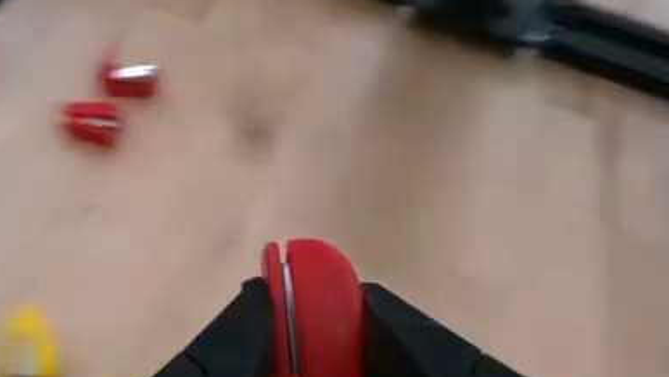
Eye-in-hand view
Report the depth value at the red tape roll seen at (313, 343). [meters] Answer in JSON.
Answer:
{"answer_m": 0.094}
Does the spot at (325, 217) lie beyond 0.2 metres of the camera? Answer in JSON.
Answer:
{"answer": true}
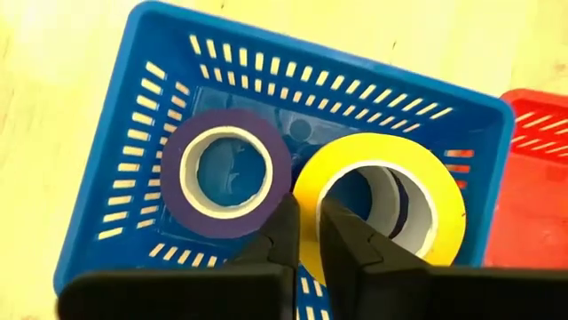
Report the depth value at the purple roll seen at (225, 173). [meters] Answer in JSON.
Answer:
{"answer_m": 0.159}
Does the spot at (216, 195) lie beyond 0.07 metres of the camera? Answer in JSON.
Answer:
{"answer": true}
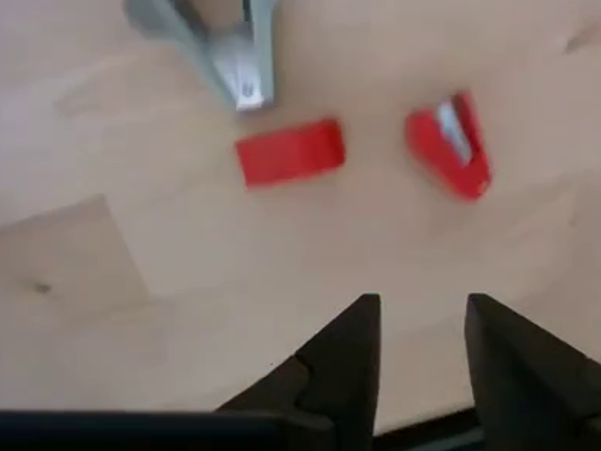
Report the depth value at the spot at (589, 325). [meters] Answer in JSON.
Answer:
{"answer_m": 0.215}
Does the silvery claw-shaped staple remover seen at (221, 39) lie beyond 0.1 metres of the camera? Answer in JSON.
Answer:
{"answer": true}
